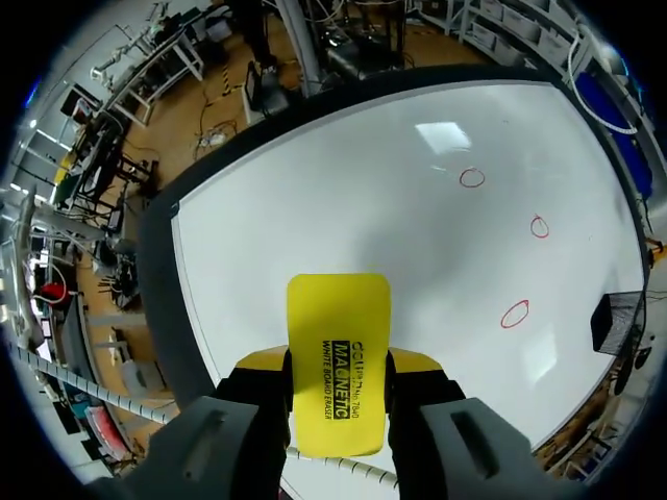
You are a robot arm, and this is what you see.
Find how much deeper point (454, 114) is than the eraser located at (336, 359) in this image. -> 13.2 cm
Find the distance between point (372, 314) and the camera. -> 9.4 cm
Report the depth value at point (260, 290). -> 22.1 cm
